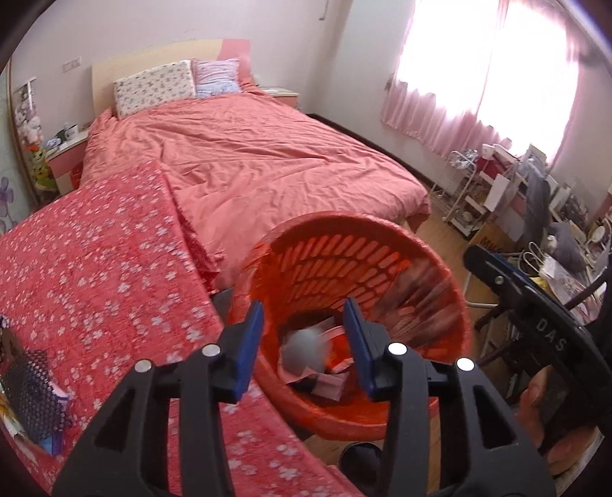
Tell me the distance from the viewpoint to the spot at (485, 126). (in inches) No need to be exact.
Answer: Maybe 53 inches.
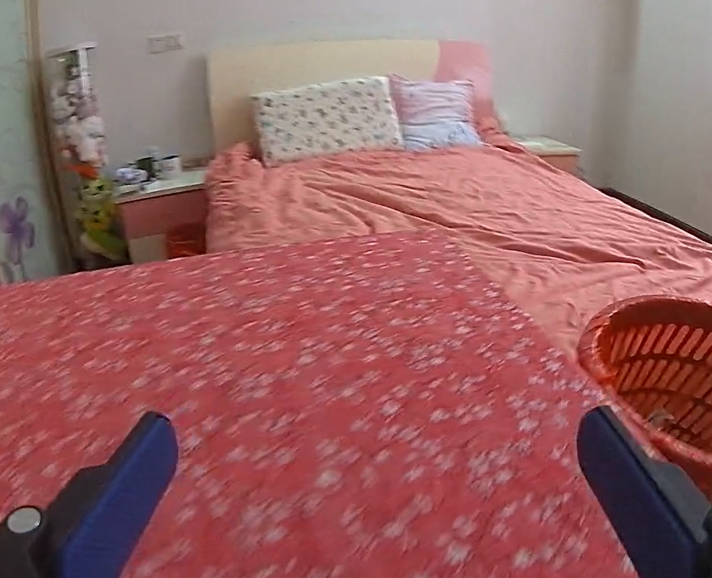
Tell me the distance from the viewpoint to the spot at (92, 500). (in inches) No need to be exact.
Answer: Maybe 3 inches.
